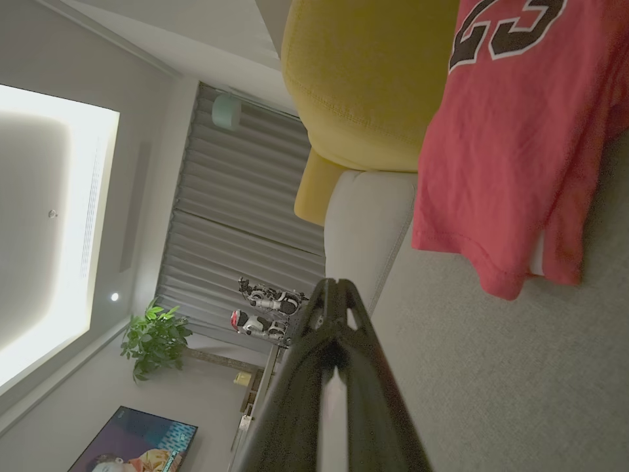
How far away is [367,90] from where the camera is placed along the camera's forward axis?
564 millimetres

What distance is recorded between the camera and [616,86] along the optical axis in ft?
0.483

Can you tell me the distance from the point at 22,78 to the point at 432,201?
2.777 m

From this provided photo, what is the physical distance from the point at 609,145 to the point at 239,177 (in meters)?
3.866

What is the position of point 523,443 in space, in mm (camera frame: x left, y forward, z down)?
(-117, 164, 117)

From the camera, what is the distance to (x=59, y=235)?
2.719m

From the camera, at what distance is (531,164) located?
170 millimetres

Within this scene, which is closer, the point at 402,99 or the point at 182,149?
the point at 402,99

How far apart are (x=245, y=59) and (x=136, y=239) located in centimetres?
290.4

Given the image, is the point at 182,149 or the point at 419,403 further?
the point at 182,149

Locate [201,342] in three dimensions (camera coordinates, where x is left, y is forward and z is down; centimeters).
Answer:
(144.7, 413.5, 136.9)

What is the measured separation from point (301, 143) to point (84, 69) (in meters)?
1.976

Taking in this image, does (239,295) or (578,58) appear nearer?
(578,58)

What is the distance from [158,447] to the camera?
8.172ft

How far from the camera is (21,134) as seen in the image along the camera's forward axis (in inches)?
85.59

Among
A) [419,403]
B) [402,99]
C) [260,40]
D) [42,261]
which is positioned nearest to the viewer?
[419,403]

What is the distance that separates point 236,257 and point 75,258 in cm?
160.3

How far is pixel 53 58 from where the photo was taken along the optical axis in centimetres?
222.5

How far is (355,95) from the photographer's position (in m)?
0.569

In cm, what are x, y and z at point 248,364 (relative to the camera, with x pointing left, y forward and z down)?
(72.9, 352.7, 142.8)

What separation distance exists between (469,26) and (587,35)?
94 millimetres

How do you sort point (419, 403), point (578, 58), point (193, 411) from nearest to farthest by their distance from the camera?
point (578, 58) → point (419, 403) → point (193, 411)

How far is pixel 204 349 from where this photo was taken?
12.807 ft
